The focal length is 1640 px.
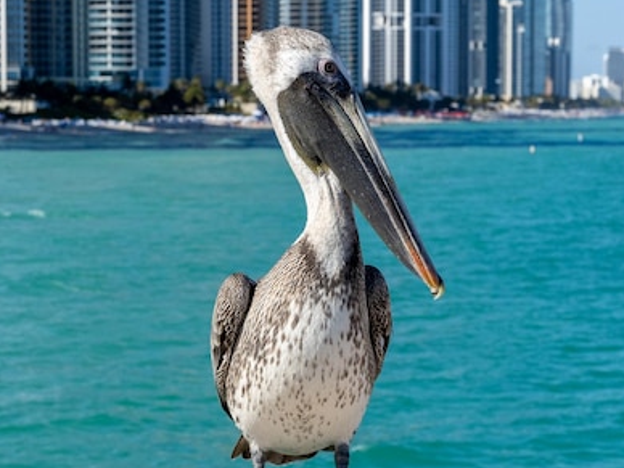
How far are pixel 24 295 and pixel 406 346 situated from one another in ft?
27.2

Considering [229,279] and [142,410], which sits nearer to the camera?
[229,279]

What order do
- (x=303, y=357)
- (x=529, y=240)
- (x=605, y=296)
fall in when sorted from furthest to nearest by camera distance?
(x=529, y=240)
(x=605, y=296)
(x=303, y=357)

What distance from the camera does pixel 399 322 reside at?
21.7m

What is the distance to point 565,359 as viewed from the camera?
19.4 metres

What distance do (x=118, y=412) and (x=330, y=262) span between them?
13413 millimetres

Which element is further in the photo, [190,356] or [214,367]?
[190,356]

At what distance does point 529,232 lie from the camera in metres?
38.6

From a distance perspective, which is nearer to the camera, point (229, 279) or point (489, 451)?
point (229, 279)

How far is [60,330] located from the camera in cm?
2193

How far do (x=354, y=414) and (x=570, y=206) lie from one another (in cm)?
4548

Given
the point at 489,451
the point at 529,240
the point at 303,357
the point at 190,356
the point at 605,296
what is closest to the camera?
the point at 303,357

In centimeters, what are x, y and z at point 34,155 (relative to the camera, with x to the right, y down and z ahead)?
(-1235, -350, 7356)

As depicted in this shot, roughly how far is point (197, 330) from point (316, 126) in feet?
60.8

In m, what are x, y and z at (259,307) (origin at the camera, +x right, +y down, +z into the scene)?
(-0.10, 0.14, 3.12)

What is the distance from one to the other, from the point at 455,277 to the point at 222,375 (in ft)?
83.5

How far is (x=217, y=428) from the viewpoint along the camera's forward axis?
15332mm

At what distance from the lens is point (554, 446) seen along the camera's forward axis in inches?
585

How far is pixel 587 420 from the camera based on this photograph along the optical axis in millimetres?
15858

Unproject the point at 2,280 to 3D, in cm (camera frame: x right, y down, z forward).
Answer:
(-518, 78, 2761)

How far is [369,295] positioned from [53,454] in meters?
11.9

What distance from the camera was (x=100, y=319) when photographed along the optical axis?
898 inches

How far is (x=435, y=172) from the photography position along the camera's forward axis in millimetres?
64911
